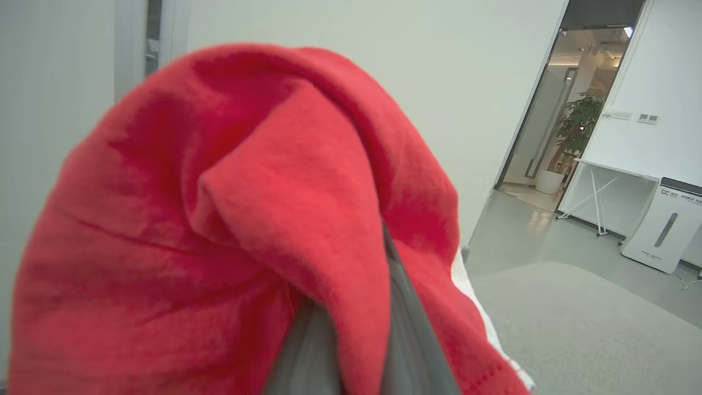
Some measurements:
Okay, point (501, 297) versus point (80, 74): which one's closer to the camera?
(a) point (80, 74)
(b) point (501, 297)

(a) point (80, 74)

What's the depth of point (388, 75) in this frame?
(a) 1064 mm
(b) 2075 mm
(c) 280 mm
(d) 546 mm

(d) 546 mm

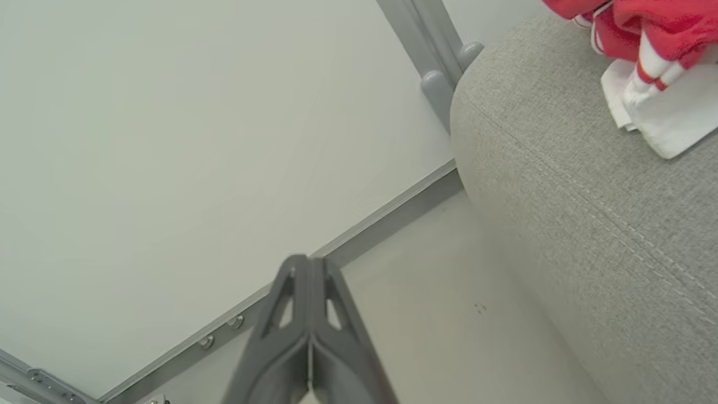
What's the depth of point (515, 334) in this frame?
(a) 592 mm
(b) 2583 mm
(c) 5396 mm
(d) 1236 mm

(a) 592 mm

